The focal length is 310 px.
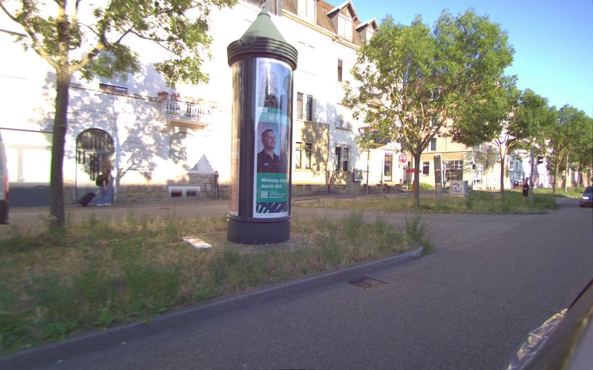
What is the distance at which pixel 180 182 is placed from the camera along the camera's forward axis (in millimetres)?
16301

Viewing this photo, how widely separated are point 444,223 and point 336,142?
46.9ft

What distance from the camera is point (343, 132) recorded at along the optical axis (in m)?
24.4

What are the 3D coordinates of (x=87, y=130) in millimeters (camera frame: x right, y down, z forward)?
(-9312, -2224, 13927)

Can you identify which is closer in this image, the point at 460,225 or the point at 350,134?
the point at 460,225

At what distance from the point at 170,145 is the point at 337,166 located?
43.3 ft

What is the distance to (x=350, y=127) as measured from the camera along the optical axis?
24829mm

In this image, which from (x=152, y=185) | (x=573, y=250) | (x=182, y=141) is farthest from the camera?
(x=182, y=141)

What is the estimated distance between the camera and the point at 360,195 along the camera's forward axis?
23.1 meters

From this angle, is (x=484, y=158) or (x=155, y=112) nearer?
(x=155, y=112)

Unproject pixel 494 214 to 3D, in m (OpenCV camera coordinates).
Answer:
(8.90, 1.39, 13.55)

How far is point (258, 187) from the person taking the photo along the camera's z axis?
680cm

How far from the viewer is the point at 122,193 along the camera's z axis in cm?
1463

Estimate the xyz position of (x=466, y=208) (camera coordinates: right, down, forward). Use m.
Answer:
(8.28, 1.24, 14.57)

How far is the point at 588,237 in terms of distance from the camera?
8.36 metres

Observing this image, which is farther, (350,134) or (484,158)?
(484,158)

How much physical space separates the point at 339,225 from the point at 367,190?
15859 mm

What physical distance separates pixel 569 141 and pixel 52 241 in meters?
49.1

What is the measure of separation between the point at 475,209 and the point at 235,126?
12.5 metres

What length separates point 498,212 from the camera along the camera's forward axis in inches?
558

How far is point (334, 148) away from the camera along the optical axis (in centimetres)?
2383

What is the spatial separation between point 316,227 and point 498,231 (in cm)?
579

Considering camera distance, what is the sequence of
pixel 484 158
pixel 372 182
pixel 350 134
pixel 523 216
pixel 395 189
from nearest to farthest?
1. pixel 523 216
2. pixel 350 134
3. pixel 372 182
4. pixel 395 189
5. pixel 484 158
